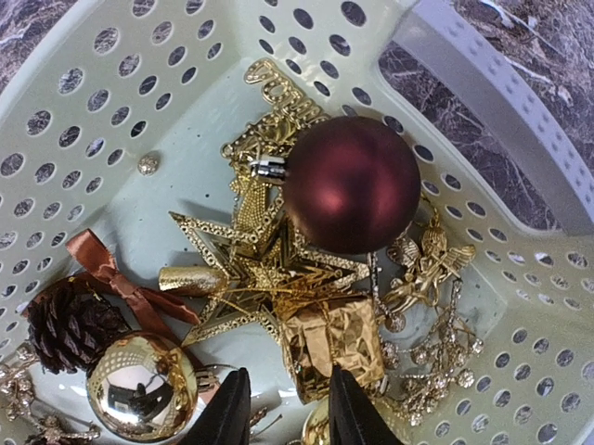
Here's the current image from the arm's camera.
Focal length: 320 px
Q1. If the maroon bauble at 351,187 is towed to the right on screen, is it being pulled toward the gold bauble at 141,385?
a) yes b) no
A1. b) no

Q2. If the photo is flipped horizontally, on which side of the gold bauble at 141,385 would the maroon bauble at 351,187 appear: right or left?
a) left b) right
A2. a) left

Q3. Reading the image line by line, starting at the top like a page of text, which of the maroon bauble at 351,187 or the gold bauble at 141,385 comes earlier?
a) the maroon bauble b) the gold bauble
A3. a) the maroon bauble

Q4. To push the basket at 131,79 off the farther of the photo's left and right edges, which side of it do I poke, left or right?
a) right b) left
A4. b) left

